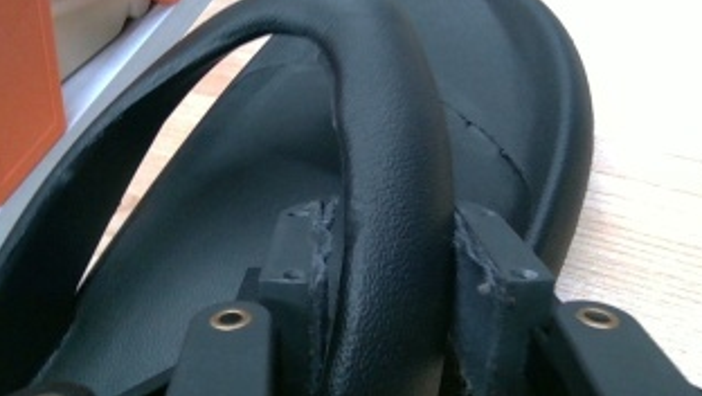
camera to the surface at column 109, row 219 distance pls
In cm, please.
16.2
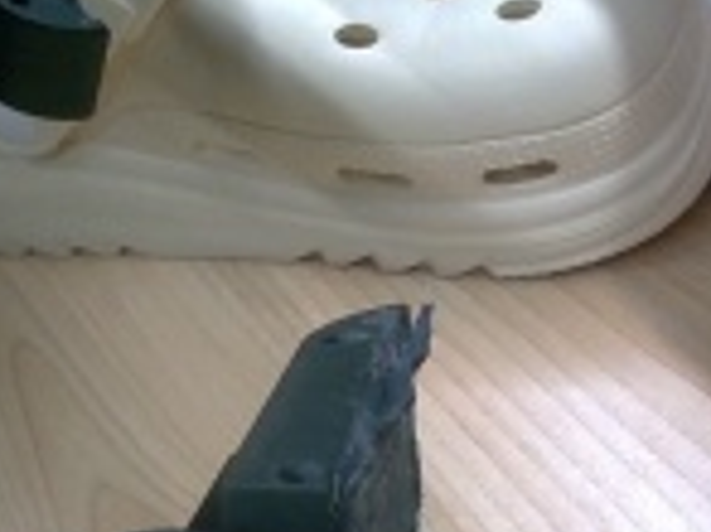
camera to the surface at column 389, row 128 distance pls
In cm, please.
23.7
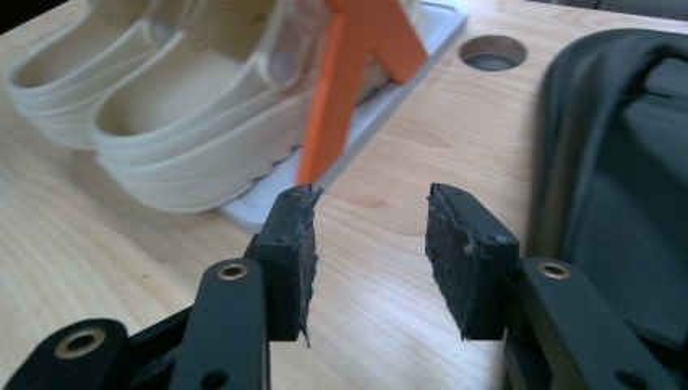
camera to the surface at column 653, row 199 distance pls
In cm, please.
17.4
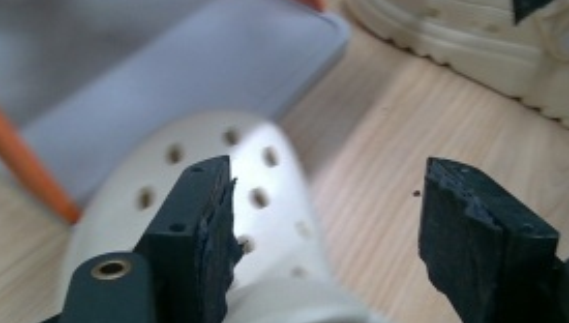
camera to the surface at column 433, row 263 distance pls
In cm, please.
9.9
